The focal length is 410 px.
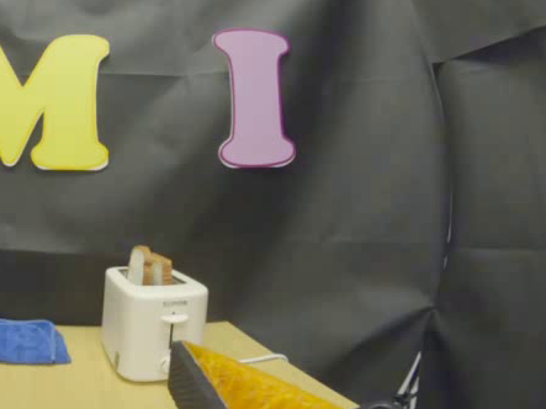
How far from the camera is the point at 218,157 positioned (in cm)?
72.5

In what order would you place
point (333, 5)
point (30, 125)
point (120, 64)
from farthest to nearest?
point (333, 5) > point (120, 64) > point (30, 125)

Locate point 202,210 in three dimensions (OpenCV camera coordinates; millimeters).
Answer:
(-132, 11, 730)

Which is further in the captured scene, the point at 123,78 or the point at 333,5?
the point at 333,5

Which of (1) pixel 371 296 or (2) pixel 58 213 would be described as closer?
(2) pixel 58 213

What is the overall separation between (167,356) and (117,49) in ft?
2.083

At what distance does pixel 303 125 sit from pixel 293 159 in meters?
0.079

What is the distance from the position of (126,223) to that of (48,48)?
1.418ft

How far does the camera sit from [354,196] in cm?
82.2

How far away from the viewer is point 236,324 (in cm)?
81.2

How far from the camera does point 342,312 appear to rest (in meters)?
0.829

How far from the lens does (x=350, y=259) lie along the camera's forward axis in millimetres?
829

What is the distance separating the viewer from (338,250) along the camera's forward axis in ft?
2.706

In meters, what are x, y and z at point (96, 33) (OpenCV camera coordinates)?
(-0.325, -0.395, 0.664)

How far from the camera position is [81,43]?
0.651 m

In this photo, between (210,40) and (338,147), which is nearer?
(210,40)

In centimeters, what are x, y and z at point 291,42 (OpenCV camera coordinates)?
(6.6, -36.2, 75.5)

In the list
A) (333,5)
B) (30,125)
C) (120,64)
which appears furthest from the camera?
(333,5)

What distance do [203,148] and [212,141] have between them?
23 mm

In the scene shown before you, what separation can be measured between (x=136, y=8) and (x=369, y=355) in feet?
3.250

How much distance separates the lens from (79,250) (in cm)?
65.2

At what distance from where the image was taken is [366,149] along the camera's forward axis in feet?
2.690

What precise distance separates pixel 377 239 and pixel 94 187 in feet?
1.957
